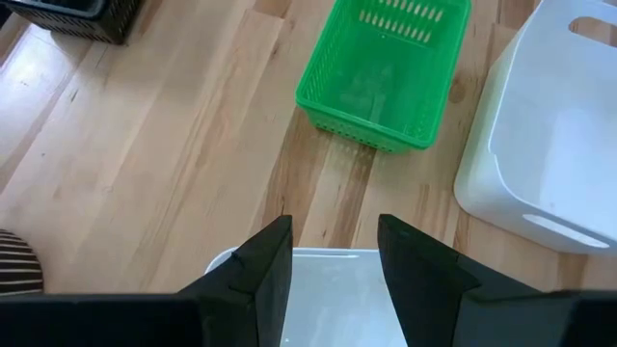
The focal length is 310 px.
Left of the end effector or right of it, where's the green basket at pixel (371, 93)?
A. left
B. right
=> B
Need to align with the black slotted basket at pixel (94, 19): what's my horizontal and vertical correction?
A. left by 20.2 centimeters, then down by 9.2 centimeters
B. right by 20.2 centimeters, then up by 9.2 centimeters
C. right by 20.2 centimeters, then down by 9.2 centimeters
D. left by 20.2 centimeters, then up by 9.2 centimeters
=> D
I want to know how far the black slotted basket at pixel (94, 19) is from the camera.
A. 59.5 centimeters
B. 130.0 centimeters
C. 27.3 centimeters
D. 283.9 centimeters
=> C
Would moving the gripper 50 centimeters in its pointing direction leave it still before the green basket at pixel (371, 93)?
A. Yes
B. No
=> B
